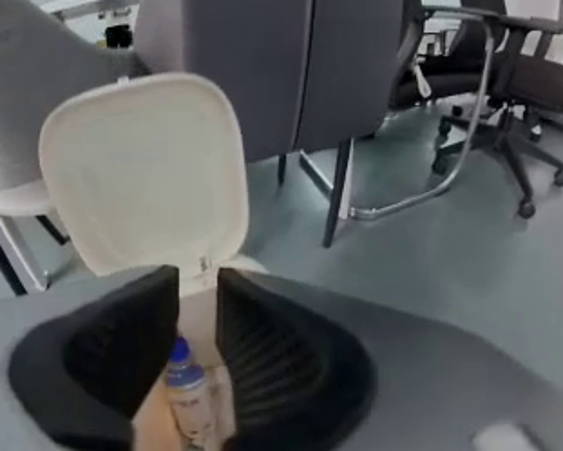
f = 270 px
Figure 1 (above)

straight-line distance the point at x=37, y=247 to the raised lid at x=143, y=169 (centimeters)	94.1
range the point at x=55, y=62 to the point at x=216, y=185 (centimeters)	23.0
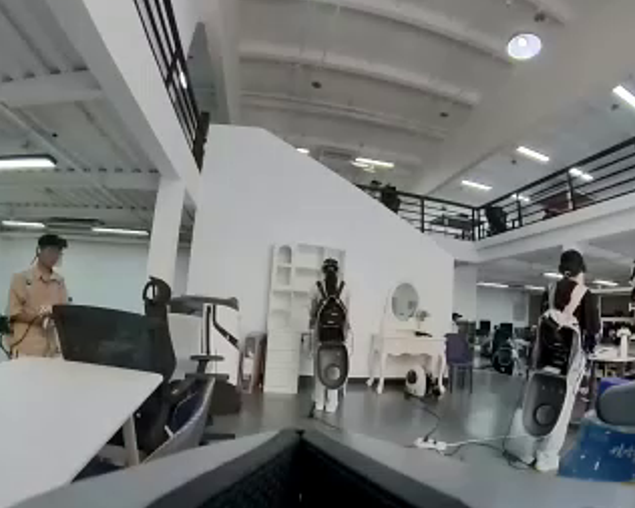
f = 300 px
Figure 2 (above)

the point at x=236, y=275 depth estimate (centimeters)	391.7
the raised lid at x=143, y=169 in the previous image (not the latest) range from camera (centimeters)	22.7
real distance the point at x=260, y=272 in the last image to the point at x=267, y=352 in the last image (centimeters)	111.0
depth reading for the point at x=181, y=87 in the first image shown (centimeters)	18.8
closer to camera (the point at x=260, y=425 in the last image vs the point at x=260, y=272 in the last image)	point at x=260, y=425 in the last image
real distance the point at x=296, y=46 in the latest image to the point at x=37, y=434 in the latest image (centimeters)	685.5
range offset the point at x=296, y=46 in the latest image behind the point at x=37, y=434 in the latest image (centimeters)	512.8
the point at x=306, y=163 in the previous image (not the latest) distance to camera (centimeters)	117.3
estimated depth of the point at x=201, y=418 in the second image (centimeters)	63.4
